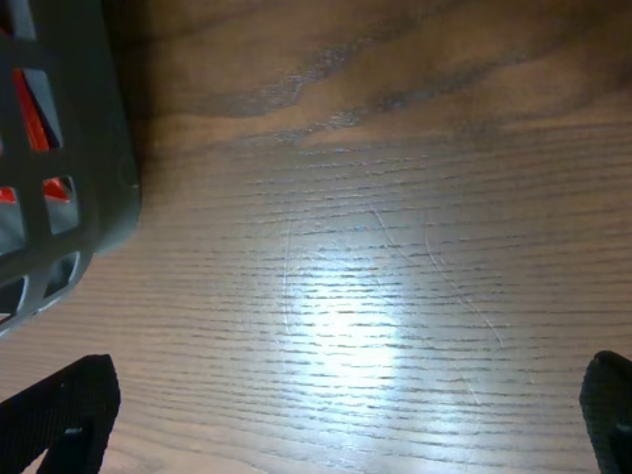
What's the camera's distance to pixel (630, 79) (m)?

0.130 metres

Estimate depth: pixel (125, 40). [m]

0.192 metres

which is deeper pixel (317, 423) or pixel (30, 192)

pixel (317, 423)

